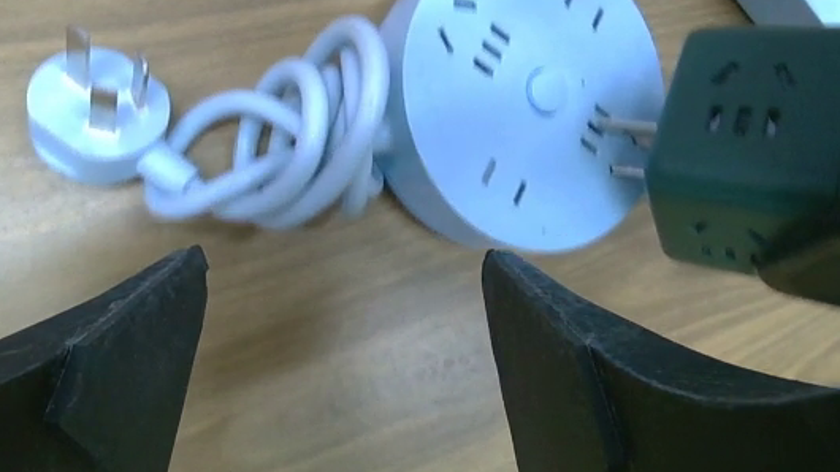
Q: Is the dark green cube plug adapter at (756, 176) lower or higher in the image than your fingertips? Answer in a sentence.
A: The dark green cube plug adapter at (756, 176) is higher in the image.
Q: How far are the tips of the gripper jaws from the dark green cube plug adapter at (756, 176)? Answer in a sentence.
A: The dark green cube plug adapter at (756, 176) sits 10.1 cm from the gripper's fingertips.
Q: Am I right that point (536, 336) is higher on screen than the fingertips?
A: No.
